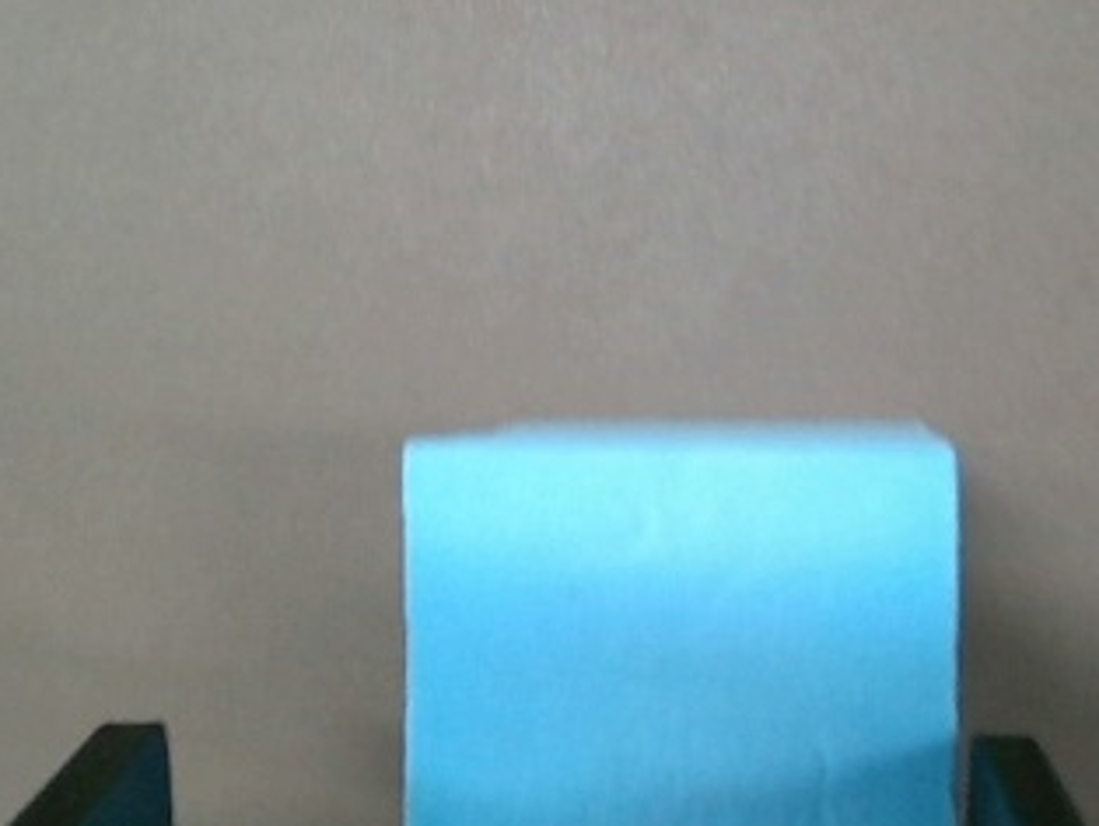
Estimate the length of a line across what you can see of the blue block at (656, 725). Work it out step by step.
Real span ≈ 6.1 cm
Edges: (412, 723), (958, 728)
Apparent span = √((958 − 412)² + (728 − 723)²) = 546 px
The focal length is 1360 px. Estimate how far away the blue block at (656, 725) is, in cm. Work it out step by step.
Depth = focal length × real span / apparent span = 1360 × 6.1 / 546 = 15.2 cm
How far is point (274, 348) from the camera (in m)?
0.21
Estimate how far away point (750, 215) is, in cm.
20.6
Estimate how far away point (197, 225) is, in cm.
21.5
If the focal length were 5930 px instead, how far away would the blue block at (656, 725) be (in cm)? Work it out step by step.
Depth = focal length × real span / apparent span = 5930 × 6.1 / 546 = 66.3 cm
